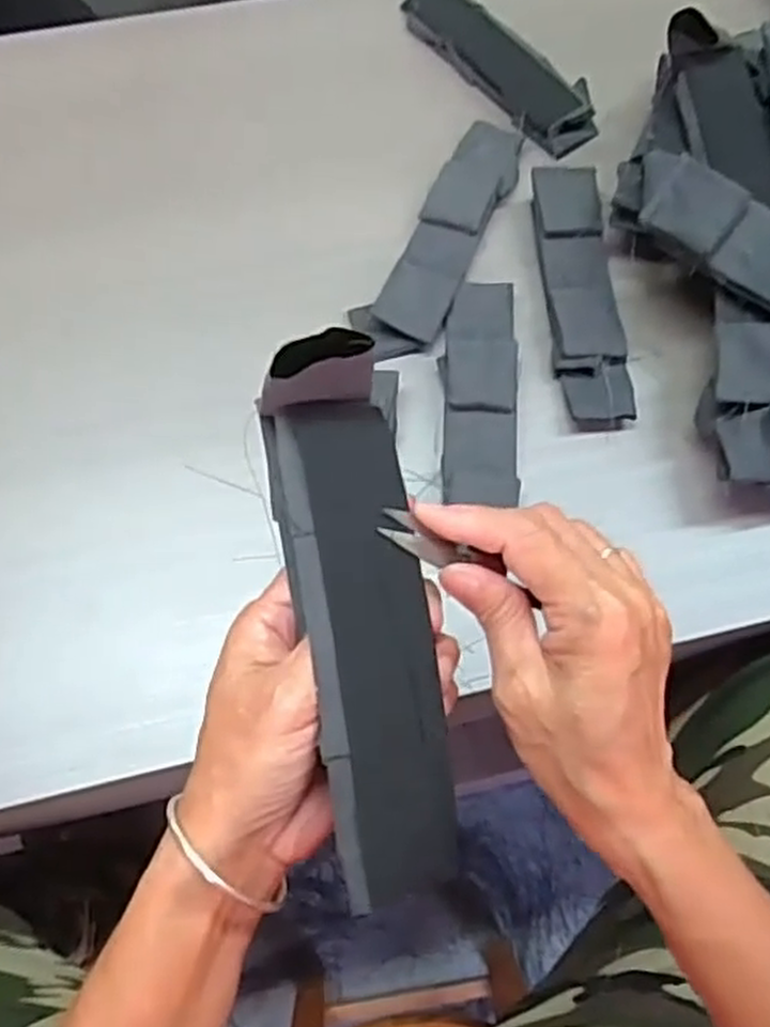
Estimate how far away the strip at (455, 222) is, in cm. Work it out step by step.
Opposite edges: (501, 128), (397, 336)
True size ≈ 16.2 cm
Apparent size = √((501 - 397)² + (336 - 128)²) = 233 px
Focal length ≈ 840 px
Depth = focal length · true size / apparent size = 840 · 16.2 / 233 = 58.4 cm
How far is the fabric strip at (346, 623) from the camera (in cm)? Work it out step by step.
Opposite edges: (303, 338), (413, 896)
True size ≈ 20.7 cm
Apparent size = √((413 - 303)² + (896 - 338)²) = 569 px
Depth = focal length · true size / apparent size = 840 · 20.7 / 569 = 30.6 cm
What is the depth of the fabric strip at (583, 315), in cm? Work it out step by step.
Opposite edges: (559, 165), (599, 430)
True size ≈ 18.1 cm
Apparent size = √((599 - 559)² + (430 - 165)²) = 268 px
Depth = focal length · true size / apparent size = 840 · 18.1 / 268 = 56.7 cm
